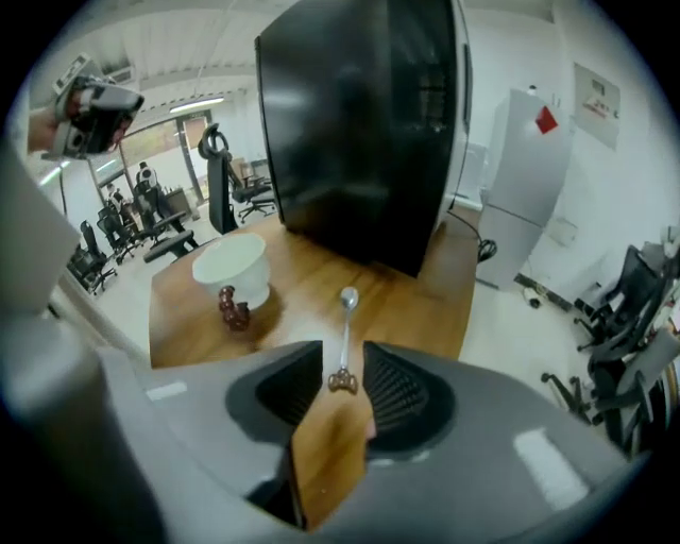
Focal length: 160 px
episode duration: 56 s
- How far away does the brown beaded handle at 232,309 sit from the point where this was shot in cm?
= 14.5
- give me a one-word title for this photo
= Workspace
- Assess if the large black box at 361,129 is at a larger distance from the camera than the surface at 296,197.
= No.
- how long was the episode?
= 56 s
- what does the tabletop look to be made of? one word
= wood
- How far is the surface at 224,302 from where the picture was taken in cm?
= 14.3
- At what distance from the camera does the spoon at 347,320 appear in cm?
= 20.4
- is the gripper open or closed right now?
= partly open
